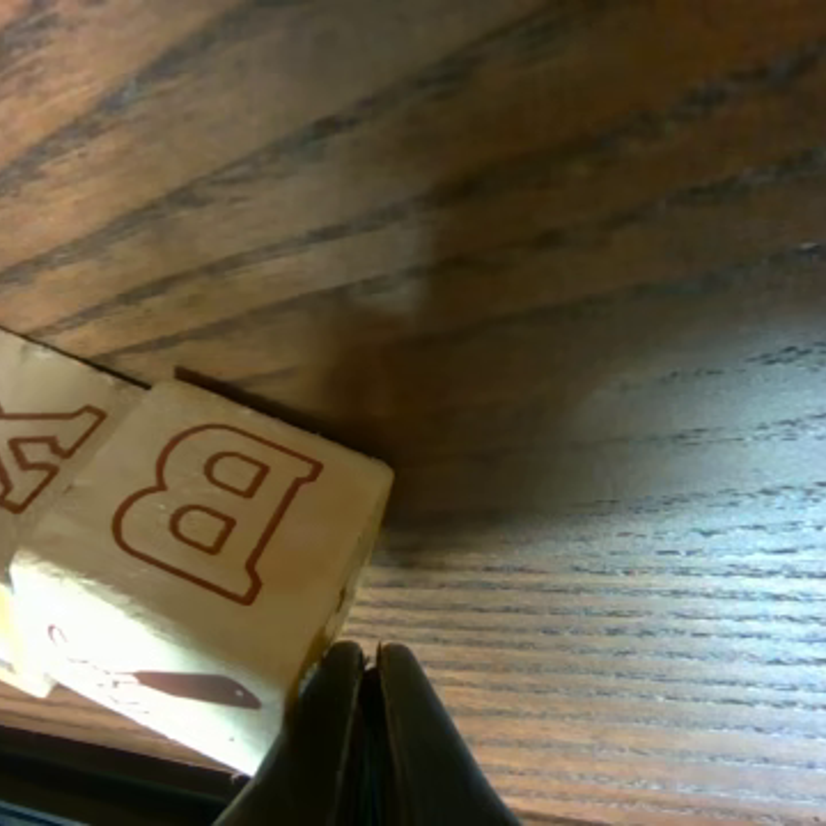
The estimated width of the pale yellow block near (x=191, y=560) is thirty-two millimetres.
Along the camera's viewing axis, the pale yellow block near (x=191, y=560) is seventy-seven millimetres out.
